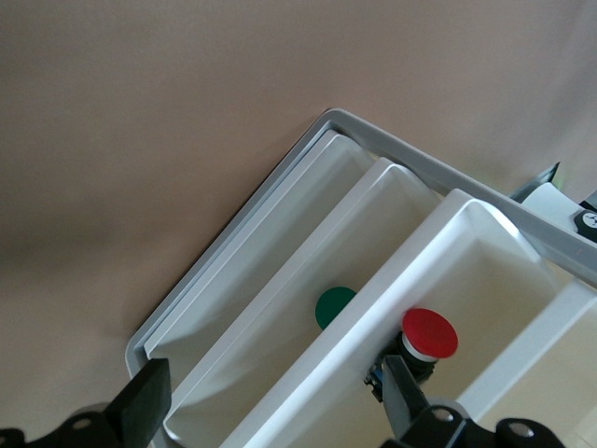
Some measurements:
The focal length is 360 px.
Q: in camera coordinates (x right, y down, z forward), what is the position of the small red-capped push button? use cm.
A: (8.5, 7.0, 24.2)
